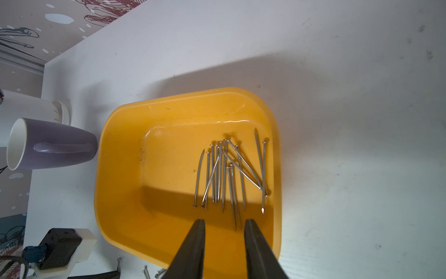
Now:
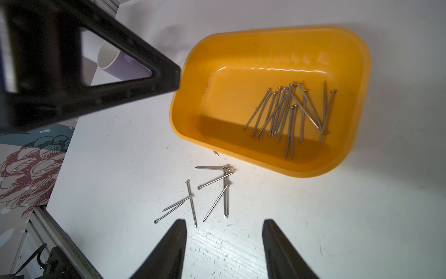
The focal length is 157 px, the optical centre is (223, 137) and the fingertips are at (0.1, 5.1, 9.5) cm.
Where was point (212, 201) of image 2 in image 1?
out of view
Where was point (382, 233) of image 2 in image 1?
out of view
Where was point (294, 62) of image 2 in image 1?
[219, 114]
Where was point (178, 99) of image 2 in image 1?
[103, 186]
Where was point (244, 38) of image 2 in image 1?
[152, 105]
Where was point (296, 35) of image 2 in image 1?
[201, 98]
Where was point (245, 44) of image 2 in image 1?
[158, 109]
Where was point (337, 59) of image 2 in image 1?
[254, 110]
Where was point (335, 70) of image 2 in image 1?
[260, 119]
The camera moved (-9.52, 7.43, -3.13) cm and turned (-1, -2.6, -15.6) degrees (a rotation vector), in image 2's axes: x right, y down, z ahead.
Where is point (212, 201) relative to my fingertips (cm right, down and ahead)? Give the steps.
Match in image 1: out of view, so can't triangulate
Depth by eye ≈ 26.0 cm
Right of the camera ≈ -1.8 cm
Down from the camera ≈ 9.8 cm
Offset = (right, down, depth) - fingertips = (-1.8, 9.8, 26.0) - (0.1, 5.1, 9.5) = (-1.9, 4.7, 16.5) cm
Would closing now pinch that exact spot? no
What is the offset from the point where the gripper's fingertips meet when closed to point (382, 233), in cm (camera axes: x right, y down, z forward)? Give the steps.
Match in image 1: out of view, so can't triangulate
Depth by eye ≈ 17.1 cm
Right of the camera ≈ 17.3 cm
Down from the camera ≈ 9.8 cm
Offset = (right, down, depth) - fingertips = (17.3, 9.8, 17.1) - (0.1, 5.1, 9.5) = (17.2, 4.7, 7.6) cm
Would closing now pinch that exact spot? no
